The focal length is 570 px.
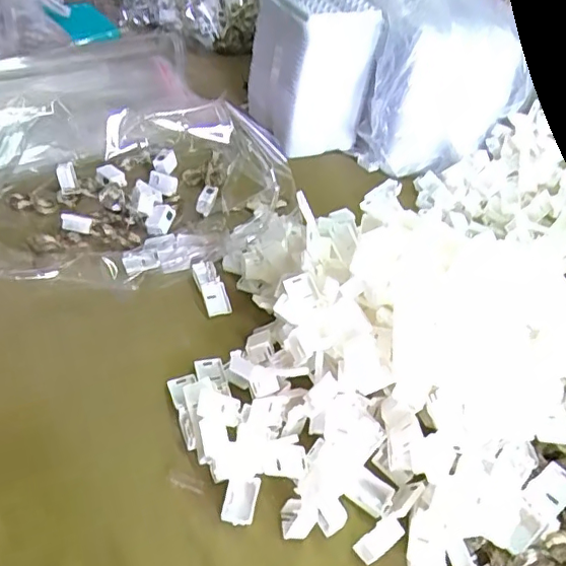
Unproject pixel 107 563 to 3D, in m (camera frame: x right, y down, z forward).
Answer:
(-0.090, 0.143, 0.292)

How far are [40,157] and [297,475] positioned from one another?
42.2 cm

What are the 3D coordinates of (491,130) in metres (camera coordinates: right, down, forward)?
(0.235, -0.172, 0.650)

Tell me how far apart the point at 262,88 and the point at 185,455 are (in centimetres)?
47.9

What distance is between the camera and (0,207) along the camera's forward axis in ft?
1.682

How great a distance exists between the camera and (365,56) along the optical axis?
62.4 cm

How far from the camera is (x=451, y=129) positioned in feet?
2.098

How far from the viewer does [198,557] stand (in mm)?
308

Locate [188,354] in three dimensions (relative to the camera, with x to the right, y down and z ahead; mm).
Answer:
(-68, 51, 411)

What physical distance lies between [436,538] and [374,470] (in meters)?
0.054

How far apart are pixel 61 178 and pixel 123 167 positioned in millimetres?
66

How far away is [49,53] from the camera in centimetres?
70.7

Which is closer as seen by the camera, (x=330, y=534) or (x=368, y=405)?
(x=330, y=534)

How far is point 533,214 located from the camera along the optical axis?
57.4 cm

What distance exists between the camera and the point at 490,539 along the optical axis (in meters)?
0.309

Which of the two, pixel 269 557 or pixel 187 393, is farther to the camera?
pixel 187 393

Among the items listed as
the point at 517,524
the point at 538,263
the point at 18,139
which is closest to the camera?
the point at 517,524

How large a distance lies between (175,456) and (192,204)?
0.274 meters

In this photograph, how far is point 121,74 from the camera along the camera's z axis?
728mm

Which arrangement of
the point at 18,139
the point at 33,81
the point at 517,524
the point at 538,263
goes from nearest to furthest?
1. the point at 517,524
2. the point at 538,263
3. the point at 18,139
4. the point at 33,81

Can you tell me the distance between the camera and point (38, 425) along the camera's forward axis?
348mm

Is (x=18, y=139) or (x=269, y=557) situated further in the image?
(x=18, y=139)

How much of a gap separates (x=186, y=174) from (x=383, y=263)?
0.969 feet
